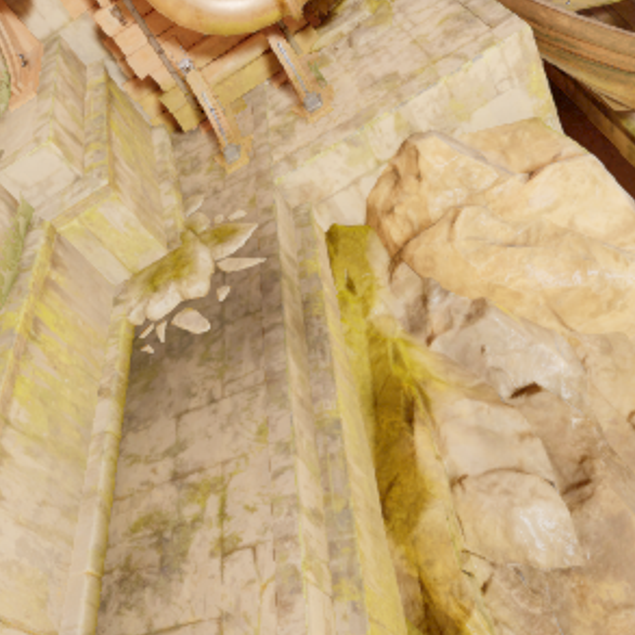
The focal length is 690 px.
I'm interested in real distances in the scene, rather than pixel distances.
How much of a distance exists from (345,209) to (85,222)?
2.72m

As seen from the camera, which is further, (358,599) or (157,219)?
(157,219)

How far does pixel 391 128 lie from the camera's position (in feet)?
22.7

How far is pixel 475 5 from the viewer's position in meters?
7.17

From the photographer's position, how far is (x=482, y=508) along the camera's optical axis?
5.38 m

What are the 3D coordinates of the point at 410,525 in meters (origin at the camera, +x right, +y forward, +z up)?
(0.70, 5.47, -1.59)

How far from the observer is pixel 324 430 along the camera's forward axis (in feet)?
17.6

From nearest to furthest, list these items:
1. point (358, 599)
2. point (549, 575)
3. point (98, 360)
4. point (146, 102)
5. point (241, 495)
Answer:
point (358, 599)
point (241, 495)
point (549, 575)
point (98, 360)
point (146, 102)

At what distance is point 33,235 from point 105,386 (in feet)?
4.86

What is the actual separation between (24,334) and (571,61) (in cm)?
569

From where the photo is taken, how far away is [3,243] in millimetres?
5704

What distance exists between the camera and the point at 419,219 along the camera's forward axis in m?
6.97

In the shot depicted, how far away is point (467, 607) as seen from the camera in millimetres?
5008

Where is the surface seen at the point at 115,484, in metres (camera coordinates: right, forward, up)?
(-1.61, 5.45, -1.31)

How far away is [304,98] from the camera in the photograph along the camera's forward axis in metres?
7.41

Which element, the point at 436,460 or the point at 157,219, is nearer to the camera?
the point at 436,460

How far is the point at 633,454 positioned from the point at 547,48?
3.98 meters

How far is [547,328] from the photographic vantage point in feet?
21.8

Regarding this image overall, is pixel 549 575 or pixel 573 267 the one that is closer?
pixel 549 575

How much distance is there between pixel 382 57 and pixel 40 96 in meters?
3.59

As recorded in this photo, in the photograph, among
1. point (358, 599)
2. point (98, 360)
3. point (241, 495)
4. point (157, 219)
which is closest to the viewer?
point (358, 599)

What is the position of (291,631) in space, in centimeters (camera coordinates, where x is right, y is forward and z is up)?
(-17, 409, -181)

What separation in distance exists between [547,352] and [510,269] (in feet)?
2.63
